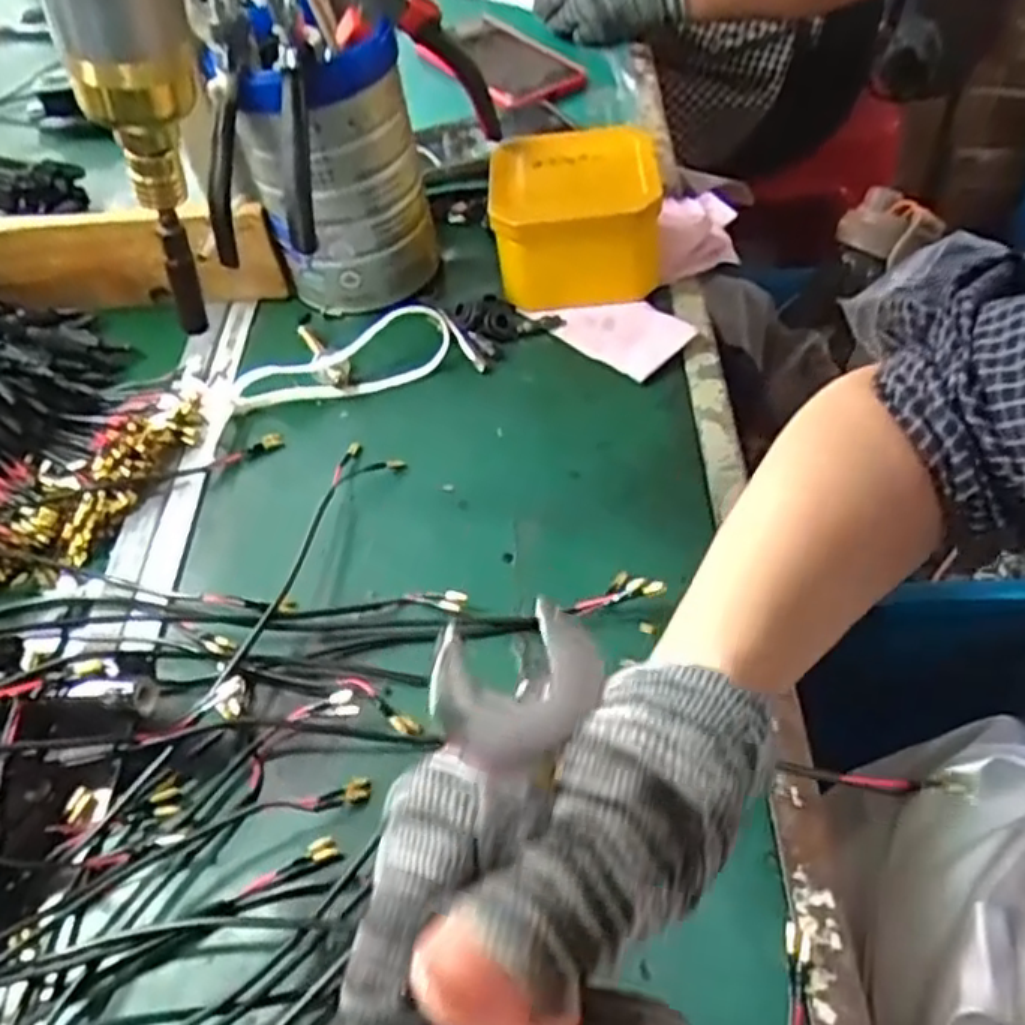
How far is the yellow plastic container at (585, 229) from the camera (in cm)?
55.9
